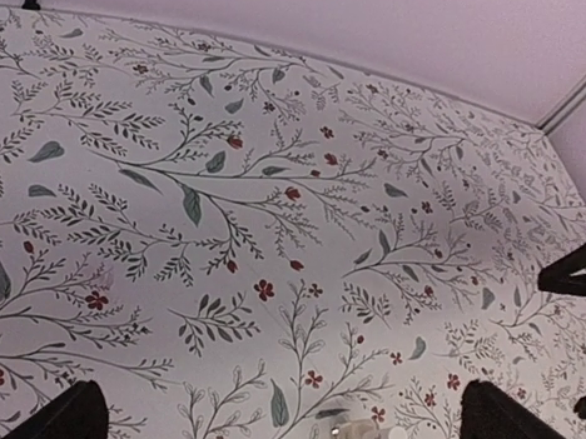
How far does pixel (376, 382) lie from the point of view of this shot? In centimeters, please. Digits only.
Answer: 33
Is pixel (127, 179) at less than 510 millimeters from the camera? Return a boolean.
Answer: True
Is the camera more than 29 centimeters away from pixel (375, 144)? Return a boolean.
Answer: True
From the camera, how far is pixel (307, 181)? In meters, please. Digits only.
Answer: 0.41
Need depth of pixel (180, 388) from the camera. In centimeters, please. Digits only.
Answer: 26
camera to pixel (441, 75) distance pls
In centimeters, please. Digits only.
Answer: 65
